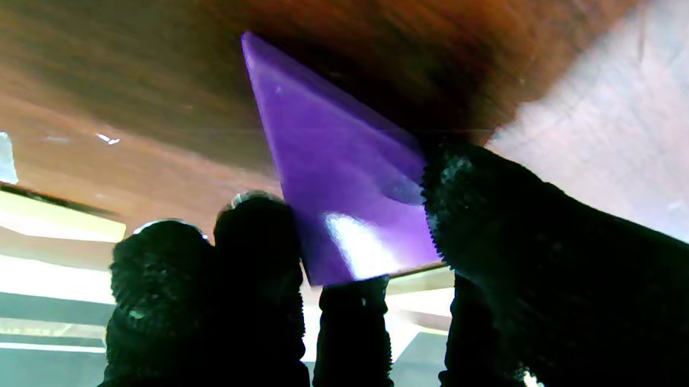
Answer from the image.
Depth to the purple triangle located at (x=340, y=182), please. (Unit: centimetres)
9.0 centimetres
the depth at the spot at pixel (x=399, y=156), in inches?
3.4 inches
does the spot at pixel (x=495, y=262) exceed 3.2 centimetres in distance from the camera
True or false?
True
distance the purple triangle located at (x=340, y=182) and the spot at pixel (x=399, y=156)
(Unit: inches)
0.5 inches
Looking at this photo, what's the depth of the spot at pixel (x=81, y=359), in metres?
0.435 metres
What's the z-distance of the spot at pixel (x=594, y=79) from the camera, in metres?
0.063 metres
